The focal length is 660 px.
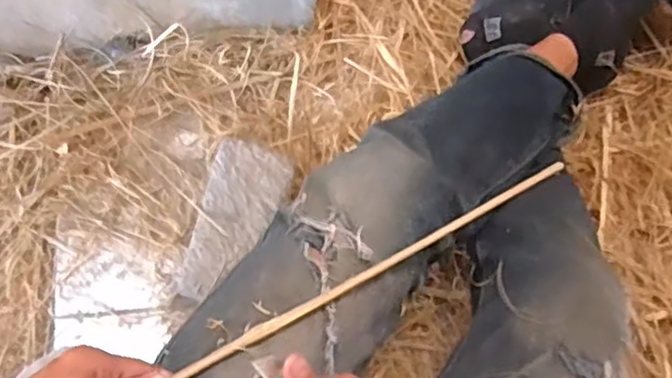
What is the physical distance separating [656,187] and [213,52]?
597 mm

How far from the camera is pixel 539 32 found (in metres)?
0.906

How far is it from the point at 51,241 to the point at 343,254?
47.8 centimetres

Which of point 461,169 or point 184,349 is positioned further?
point 461,169

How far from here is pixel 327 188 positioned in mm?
560

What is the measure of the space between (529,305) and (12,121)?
67.3 cm

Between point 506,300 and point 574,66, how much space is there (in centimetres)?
37.3

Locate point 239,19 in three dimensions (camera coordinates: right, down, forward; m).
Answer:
(-0.135, -0.236, 0.901)

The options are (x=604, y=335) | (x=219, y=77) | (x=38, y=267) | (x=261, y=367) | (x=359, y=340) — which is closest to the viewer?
(x=261, y=367)

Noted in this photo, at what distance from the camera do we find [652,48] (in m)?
0.957

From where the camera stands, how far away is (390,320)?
54.9 cm

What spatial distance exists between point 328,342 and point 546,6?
60.1cm

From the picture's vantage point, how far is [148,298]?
0.819 meters

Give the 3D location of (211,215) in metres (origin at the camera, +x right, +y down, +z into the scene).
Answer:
(-0.155, 0.032, 0.806)

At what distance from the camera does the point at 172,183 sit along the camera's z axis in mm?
870

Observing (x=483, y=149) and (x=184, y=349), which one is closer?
(x=184, y=349)

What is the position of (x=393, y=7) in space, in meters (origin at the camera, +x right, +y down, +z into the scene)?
(0.083, -0.268, 0.982)

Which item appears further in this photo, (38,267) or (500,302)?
(38,267)

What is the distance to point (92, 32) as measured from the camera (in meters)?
0.864

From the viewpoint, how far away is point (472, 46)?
967 mm

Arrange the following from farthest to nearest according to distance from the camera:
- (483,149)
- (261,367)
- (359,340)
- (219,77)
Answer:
(219,77) → (483,149) → (359,340) → (261,367)

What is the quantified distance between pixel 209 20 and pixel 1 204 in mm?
375

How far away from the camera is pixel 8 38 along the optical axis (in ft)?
2.788
